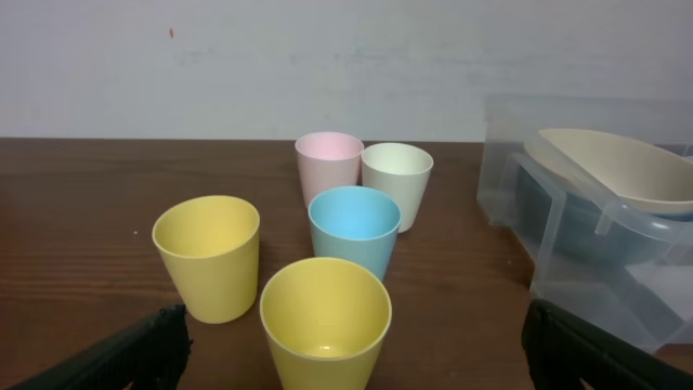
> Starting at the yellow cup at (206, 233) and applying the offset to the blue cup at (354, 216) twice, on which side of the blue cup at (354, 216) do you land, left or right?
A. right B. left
A.
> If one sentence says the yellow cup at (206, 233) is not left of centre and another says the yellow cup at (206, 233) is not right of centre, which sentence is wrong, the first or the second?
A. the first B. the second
A.
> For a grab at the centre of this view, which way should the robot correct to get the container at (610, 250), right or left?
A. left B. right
B.
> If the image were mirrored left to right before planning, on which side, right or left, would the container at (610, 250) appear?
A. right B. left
B.
